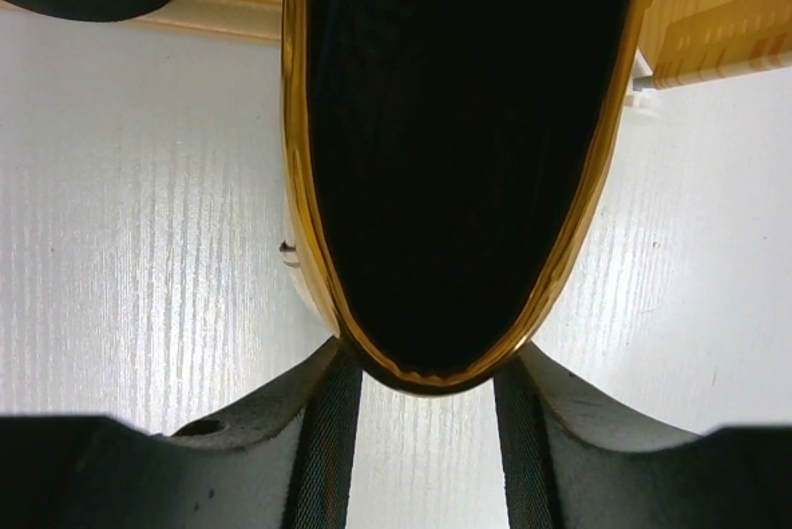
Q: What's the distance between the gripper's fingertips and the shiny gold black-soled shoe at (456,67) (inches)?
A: 3.0 in
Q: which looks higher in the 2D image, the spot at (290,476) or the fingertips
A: the fingertips
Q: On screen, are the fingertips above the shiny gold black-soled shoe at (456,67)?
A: no
